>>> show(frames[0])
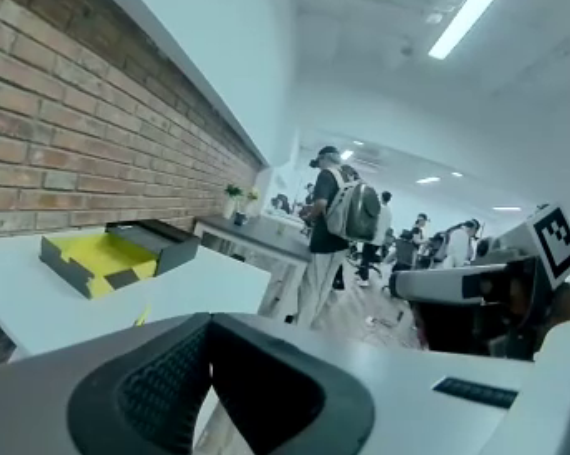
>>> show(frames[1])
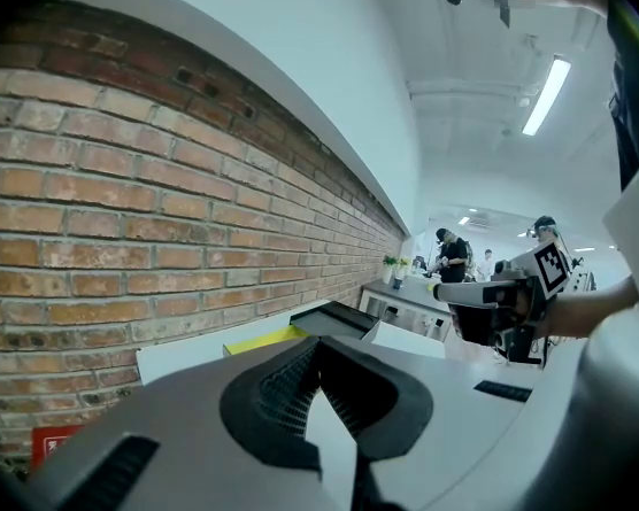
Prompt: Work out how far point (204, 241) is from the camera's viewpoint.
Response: In this image, the depth of point (204, 241) is roughly 1.2 feet.

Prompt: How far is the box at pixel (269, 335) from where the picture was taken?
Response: From where the picture was taken, the box at pixel (269, 335) is about 1.4 feet away.

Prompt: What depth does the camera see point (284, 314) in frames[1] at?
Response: The camera is separated from point (284, 314) in frames[1] by 2.1 feet.

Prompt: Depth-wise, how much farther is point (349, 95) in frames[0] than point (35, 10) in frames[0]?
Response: How much farther point (349, 95) in frames[0] is than point (35, 10) in frames[0] from the camera: 9.9 feet.

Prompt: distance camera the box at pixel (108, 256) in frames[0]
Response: The distance from the camera to the box at pixel (108, 256) in frames[0] is 1.8 feet.

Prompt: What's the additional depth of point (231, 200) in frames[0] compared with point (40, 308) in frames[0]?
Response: The depth of point (231, 200) in frames[0] exceeds that of point (40, 308) in frames[0] by 5.5 feet.

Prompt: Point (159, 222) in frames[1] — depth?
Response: The z-distance from the camera to point (159, 222) in frames[1] is 0.9 feet.

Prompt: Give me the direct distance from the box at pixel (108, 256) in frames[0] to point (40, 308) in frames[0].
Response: Measured in 3D, the distance from the box at pixel (108, 256) in frames[0] to point (40, 308) in frames[0] is 1.0 feet.

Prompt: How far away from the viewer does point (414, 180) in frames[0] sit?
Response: Point (414, 180) in frames[0] sits 15.7 feet from the camera.

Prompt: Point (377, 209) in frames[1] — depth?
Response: The camera depth at point (377, 209) in frames[1] is 4.5 feet.

